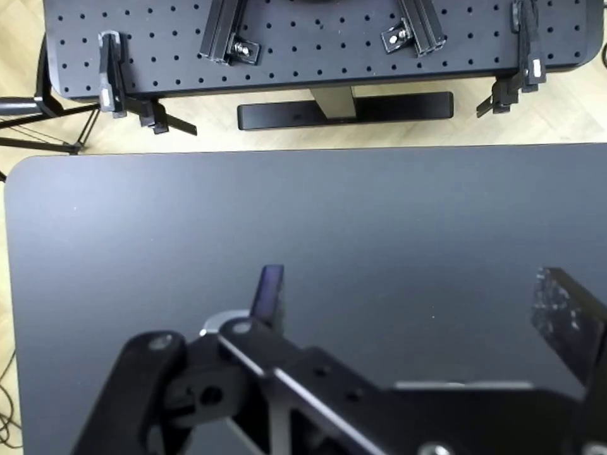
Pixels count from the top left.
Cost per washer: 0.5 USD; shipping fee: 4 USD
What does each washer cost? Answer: 0.5 USD
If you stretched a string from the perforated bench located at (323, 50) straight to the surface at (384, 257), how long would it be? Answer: 10.6 inches.
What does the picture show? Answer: A black gripper is seen over a dark grey tabletop, with a black perforated surface beyond it.
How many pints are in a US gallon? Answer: 8 pints
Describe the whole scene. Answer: A mostly bare dark grey table fills the middle of the view, with a blurry black gripper in the foreground. Beyond it is a black surface full of holes with clamps and metal rails attached, standing on a light wood-look floor. Some black legs and cables show at the left.
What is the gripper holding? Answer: Nothing clearly visible
